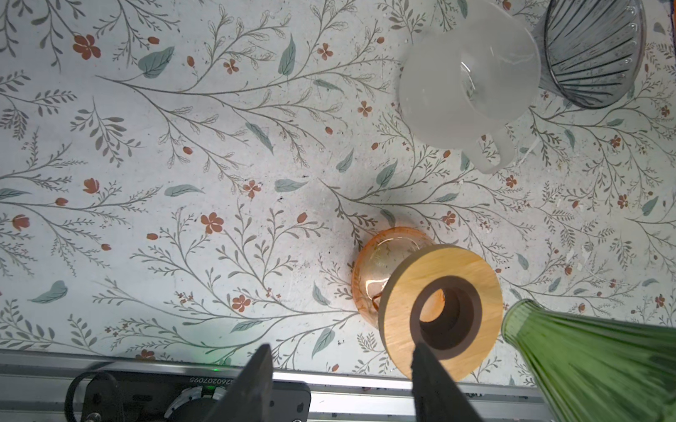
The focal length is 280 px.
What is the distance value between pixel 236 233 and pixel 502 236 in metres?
0.299

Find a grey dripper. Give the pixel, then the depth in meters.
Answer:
(593, 34), 0.259 meters

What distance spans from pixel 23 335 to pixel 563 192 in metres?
0.567

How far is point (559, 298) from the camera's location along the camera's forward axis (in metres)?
0.362

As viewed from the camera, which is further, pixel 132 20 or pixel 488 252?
pixel 488 252

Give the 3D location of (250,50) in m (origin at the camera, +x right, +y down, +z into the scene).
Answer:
(-0.079, -0.136, 0.249)

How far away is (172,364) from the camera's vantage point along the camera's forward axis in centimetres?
27.0

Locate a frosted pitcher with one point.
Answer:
[459,90]

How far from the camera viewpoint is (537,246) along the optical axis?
13.56 inches

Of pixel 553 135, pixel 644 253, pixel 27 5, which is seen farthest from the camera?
pixel 644 253

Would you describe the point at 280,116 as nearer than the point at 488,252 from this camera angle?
Yes

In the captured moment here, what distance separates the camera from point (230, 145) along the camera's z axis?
0.256 m

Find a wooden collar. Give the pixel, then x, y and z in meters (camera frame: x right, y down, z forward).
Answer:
(408,288), at (0.051, 0.051, 0.201)

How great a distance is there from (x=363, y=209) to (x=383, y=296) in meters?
0.104

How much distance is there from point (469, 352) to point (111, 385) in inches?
12.19

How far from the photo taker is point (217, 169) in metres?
0.256

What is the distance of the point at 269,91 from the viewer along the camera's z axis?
10.12 inches

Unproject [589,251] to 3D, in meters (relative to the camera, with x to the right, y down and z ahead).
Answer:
(0.329, 0.050, 0.363)

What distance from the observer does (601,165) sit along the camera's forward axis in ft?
1.152

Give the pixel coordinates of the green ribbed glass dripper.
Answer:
[615, 374]

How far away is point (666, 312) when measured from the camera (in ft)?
1.337
